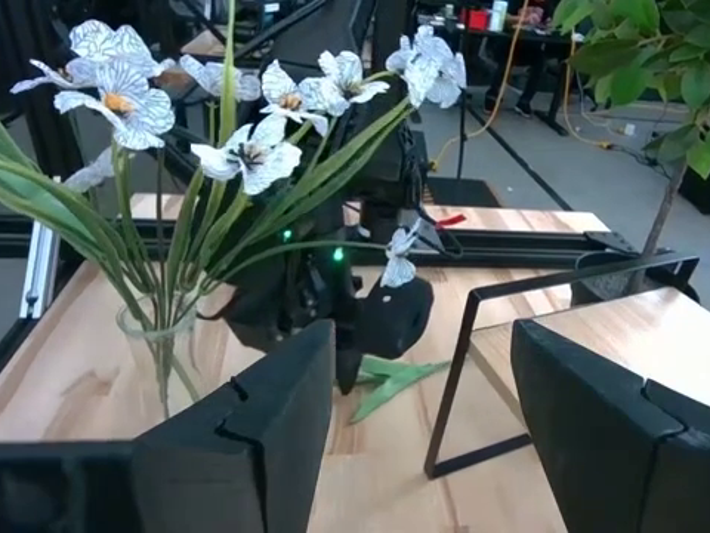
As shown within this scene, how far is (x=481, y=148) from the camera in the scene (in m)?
3.52

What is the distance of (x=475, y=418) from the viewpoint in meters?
0.43

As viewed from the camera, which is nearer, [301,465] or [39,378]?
[301,465]

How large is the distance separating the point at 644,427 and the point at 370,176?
512 mm

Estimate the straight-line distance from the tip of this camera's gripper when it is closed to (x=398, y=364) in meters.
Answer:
0.37

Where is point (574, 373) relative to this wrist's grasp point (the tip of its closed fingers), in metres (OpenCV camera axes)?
(0.018, 0.000, -0.031)

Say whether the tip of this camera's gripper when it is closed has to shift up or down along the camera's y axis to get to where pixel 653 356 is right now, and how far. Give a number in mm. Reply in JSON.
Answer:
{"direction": "down", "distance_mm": 39}

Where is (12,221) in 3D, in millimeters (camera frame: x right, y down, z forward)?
(-417, -55, 616)

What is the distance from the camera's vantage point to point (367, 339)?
1.159 feet

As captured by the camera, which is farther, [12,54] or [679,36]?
[12,54]

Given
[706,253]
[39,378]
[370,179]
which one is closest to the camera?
[39,378]

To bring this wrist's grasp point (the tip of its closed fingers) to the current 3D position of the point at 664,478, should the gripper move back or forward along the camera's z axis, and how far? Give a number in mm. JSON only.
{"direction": "back", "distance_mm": 51}

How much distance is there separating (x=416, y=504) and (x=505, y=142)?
368.9cm

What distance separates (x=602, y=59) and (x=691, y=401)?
0.34 meters

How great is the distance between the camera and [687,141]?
1.064 feet

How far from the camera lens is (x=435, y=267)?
631 millimetres

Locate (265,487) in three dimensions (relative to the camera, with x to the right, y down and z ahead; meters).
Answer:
(-0.011, 0.028, 0.062)

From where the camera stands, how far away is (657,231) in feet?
1.38

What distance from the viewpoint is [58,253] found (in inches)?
21.21

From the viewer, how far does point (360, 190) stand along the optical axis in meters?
0.58

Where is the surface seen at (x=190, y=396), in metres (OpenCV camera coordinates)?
(-0.109, 0.086, 0.330)

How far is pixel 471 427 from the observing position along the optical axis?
1.375ft

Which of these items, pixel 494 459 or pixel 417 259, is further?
pixel 417 259

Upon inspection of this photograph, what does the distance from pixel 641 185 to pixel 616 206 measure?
20.79 inches

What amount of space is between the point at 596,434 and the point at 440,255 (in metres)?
0.56

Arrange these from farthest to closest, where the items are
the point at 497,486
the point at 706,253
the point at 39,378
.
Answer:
the point at 706,253 → the point at 39,378 → the point at 497,486

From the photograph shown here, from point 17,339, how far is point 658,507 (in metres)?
0.55
